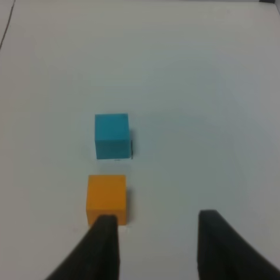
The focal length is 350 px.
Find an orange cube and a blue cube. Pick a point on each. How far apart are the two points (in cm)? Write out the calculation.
Orange cube: pixel (107, 199), depth ~ 35.4 cm
Blue cube: pixel (111, 136), depth ~ 40.2 cm
Difference in the image plane ~ 6.4 cm
Depth difference = 40.2 - 35.4 = 4.8 cm
Distance = sqrt(difference in the image plane**2 + depth difference**2) = sqrt(6.4**2 + 4.8**2) = 8.0 cm
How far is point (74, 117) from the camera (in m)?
0.473
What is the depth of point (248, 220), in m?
0.382
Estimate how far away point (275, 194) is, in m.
0.404
